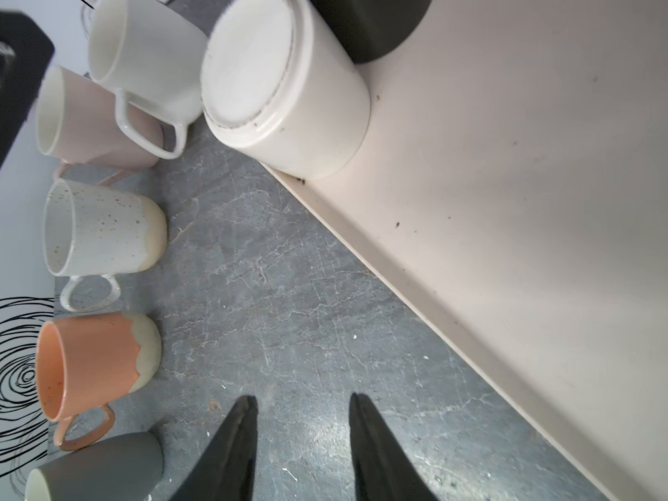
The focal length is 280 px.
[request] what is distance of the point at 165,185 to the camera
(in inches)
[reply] 12.6
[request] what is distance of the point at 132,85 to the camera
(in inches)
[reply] 8.9
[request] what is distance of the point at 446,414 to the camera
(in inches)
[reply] 6.8
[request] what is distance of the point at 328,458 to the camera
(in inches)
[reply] 8.2
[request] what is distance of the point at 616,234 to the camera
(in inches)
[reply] 5.6
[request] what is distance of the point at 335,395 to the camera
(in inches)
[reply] 8.1
